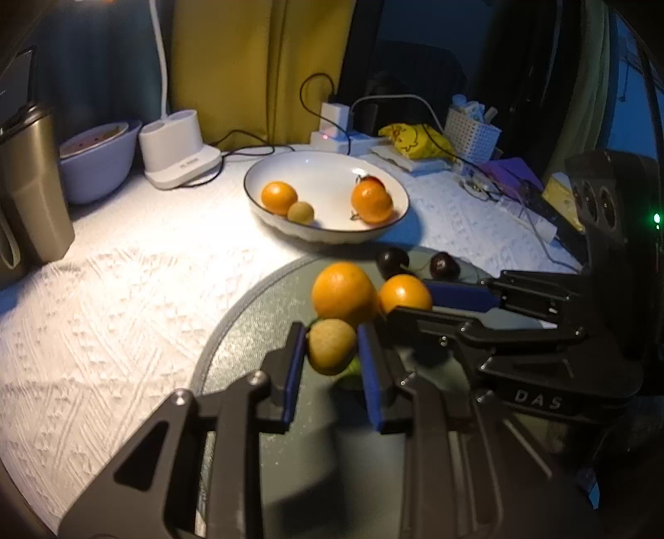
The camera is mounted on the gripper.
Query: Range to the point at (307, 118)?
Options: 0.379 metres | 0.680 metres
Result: 0.379 metres
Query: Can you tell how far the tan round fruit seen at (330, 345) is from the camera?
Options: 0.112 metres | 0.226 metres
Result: 0.112 metres
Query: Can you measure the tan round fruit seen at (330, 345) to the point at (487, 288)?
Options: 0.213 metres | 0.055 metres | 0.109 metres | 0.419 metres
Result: 0.109 metres
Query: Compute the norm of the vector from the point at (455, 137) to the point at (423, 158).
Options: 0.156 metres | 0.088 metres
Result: 0.156 metres
